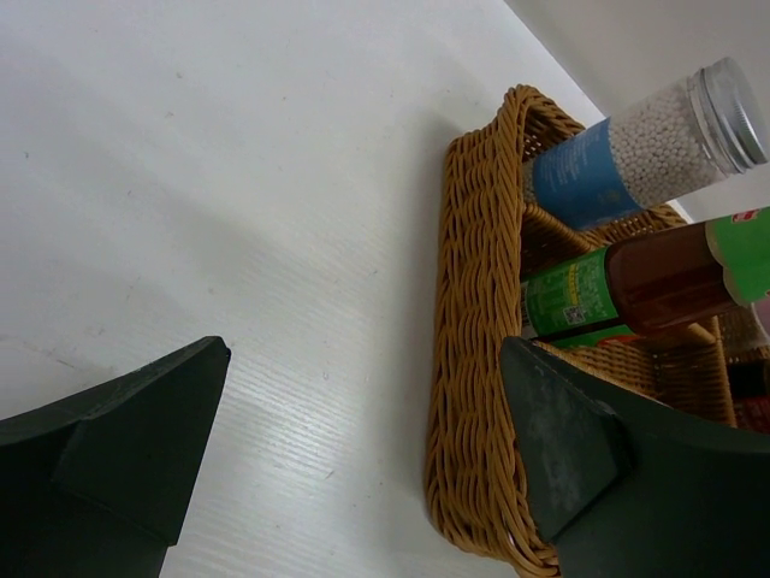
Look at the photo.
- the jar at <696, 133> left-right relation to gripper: Right
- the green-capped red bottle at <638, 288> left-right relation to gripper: Right
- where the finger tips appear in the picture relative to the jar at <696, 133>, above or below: Below
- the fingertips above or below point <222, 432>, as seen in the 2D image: Above
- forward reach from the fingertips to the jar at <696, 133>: 13 centimeters
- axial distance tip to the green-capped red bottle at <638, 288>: 6 centimeters
